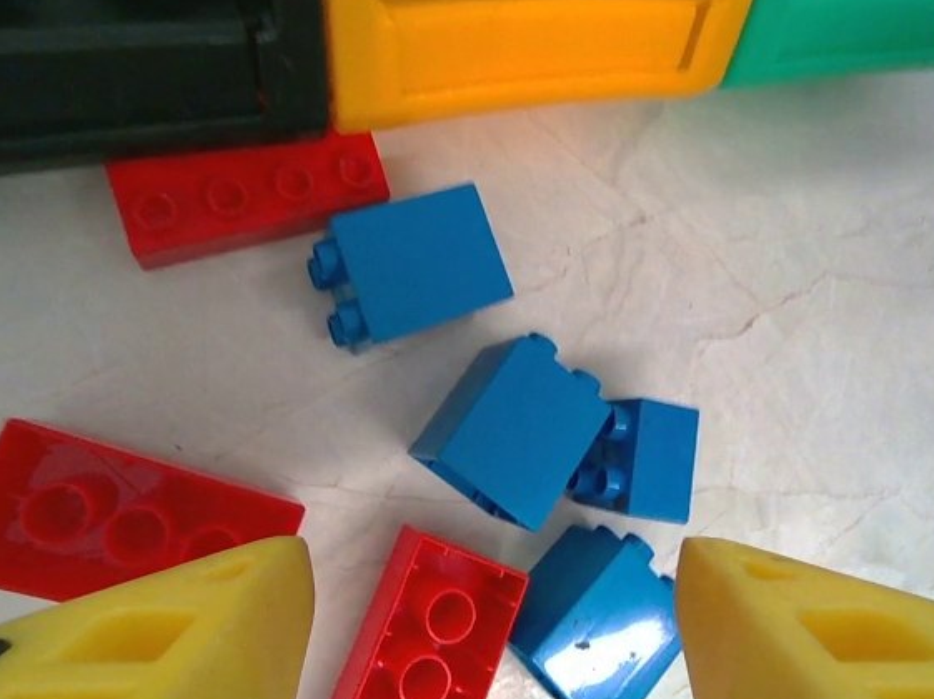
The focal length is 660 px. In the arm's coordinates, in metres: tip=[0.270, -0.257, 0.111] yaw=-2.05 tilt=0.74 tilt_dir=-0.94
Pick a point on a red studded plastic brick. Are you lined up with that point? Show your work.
Red studded plastic brick: pixel (435, 631)
Where the gripper would land if lowered straight down: (367, 519)
Gap right in the image ≈ 0.013 m
Gap up in the image ≈ -0.026 m
Image right, in the arm's axes = (cos(yaw), sin(yaw)) = (cos(-2.05), sin(-2.05)) = (-0.461, -0.887)
Image up, in the arm's axes = (-sin(yaw), cos(yaw)) = (0.887, -0.461)
Move = gap right × image right + gap up × image up = 0.013 × (-0.461, -0.887) + (-0.026) × (0.887, -0.461) = (-0.029, 0.000) m
Target = tip + move = (0.270, -0.257) + (-0.029, 0.000) = (0.241, -0.257) m
Length of the move = √((-0.029)² + 0.000²) = 0.029 m
Lined up (within 0.02 m)? 0.029 ≥ 0.02, so no
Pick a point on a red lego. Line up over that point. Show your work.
Red lego: pixel (190, 207)
Where the gripper would land if lowered straight down: (367, 519)
Gap right in the image ≈ -0.048 m
Gap up in the image ≈ 0.075 m
Image right, in the arm's axes = (cos(yaw), sin(yaw)) = (cos(-2.05), sin(-2.05)) = (-0.461, -0.887)
Image up, in the arm's axes = (-sin(yaw), cos(yaw)) = (0.887, -0.461)
Move = gap right × image right + gap up × image up = -0.048 × (-0.461, -0.887) + 0.075 × (0.887, -0.461) = (0.089, 0.008) m
Target = tip + move = (0.270, -0.257) + (0.089, 0.008) = (0.359, -0.249) m
Length of the move = √(0.089² + 0.008²) = 0.089 m
Lined up to begin with (within 0.02 m)? 0.089 ≥ 0.02, so no
